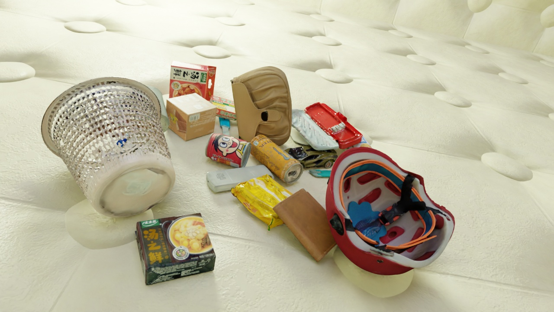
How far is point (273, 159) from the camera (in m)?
0.918
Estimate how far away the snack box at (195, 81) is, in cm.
115.1
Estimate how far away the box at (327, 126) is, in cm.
108.1
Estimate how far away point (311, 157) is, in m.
0.985
